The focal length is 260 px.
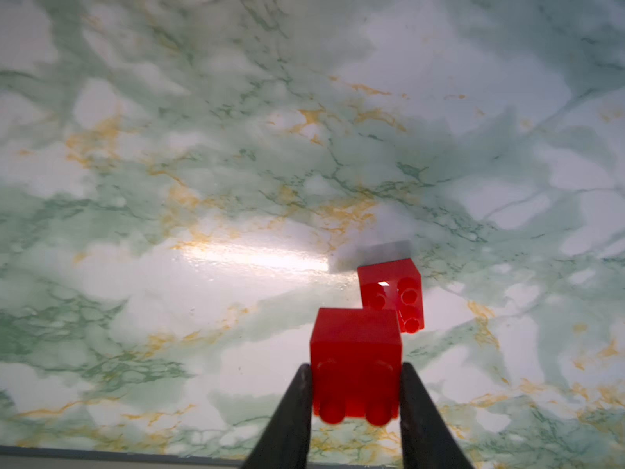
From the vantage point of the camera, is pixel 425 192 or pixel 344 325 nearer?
pixel 344 325

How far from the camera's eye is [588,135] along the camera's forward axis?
11.7 centimetres

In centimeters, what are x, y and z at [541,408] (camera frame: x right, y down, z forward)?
(16.7, 11.8, 17.1)

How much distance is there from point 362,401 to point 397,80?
12.6 centimetres

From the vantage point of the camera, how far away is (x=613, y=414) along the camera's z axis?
0.169 m

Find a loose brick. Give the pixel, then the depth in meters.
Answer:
(391, 292), 0.128 meters

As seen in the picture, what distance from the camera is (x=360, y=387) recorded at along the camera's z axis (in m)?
0.085

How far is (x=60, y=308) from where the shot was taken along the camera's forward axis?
167 millimetres

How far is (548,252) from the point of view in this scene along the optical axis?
137 millimetres

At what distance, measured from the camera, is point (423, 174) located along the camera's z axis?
5.10 inches

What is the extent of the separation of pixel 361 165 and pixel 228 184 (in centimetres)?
6.8

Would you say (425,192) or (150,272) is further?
(150,272)

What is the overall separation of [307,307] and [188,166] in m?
0.094

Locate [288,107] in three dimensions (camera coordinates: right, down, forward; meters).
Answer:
(-0.010, -0.056, 0.126)

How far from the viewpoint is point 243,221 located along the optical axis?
14.4 cm

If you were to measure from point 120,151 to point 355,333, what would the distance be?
13.5 centimetres

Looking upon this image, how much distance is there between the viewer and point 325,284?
0.152m
